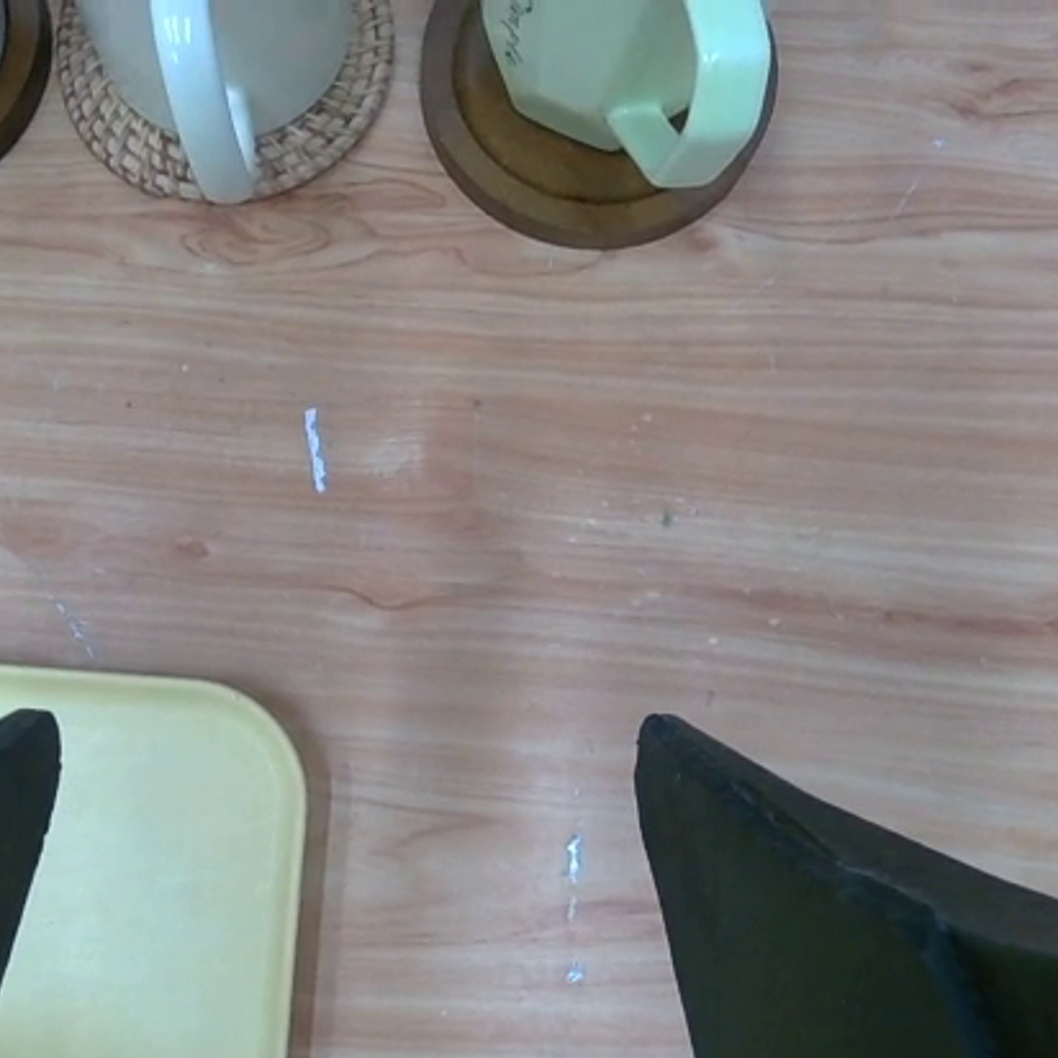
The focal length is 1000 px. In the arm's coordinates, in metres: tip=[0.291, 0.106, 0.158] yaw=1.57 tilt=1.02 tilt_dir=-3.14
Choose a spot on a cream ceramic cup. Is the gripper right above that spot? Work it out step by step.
Cream ceramic cup: at (607, 70)
Going straight down, the gripper lands at: (369, 751)
Offset right in the picture ≈ 0.061 m
Offset up in the picture ≈ 0.169 m
Picture right, in the arm's axes = (cos(yaw), sin(yaw)) = (cos(1.57), sin(1.57)) = (0.001, 1.000)
Picture up, in the arm's axes = (-sin(yaw), cos(yaw)) = (-1.000, 0.001)
Move = offset right × picture right + offset up × picture up = 0.061 × (0.001, 1.000) + 0.169 × (-1.000, 0.001) = (-0.169, 0.061) m
Target = tip + move = (0.291, 0.106) + (-0.169, 0.061) = (0.122, 0.167) m
Distance to move = √((-0.169)² + 0.061²) = 0.180 m
Lined up (within 0.02 m)? 0.180 ≥ 0.02, so no
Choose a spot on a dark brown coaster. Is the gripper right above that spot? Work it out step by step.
Dark brown coaster: at (573, 193)
Going straight down, the gripper lands at: (369, 751)
Offset right in the picture ≈ 0.061 m
Offset up in the picture ≈ 0.166 m
Picture right, in the arm's axes = (cos(yaw), sin(yaw)) = (cos(1.57), sin(1.57)) = (0.001, 1.000)
Picture up, in the arm's axes = (-sin(yaw), cos(yaw)) = (-1.000, 0.001)
Move = offset right × picture right + offset up × picture up = 0.061 × (0.001, 1.000) + 0.166 × (-1.000, 0.001) = (-0.166, 0.061) m
Target = tip + move = (0.291, 0.106) + (-0.166, 0.061) = (0.125, 0.167) m
Distance to move = √((-0.166)² + 0.061²) = 0.177 m
Lined up (within 0.02 m)? 0.177 ≥ 0.02, so no
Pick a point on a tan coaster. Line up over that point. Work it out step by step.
Tan coaster: at (127, 142)
Going straight down, the gripper lands at: (369, 751)
Offset right in the picture ≈ -0.076 m
Offset up in the picture ≈ 0.188 m
Picture right, in the arm's axes = (cos(yaw), sin(yaw)) = (cos(1.57), sin(1.57)) = (0.001, 1.000)
Picture up, in the arm's axes = (-sin(yaw), cos(yaw)) = (-1.000, 0.001)
Move = offset right × picture right + offset up × picture up = -0.076 × (0.001, 1.000) + 0.188 × (-1.000, 0.001) = (-0.188, -0.076) m
Target = tip + move = (0.291, 0.106) + (-0.188, -0.076) = (0.103, 0.030) m
Distance to move = √((-0.188)² + (-0.076)²) = 0.203 m
Lined up before the move (within 0.02 m)? 0.203 ≥ 0.02, so no
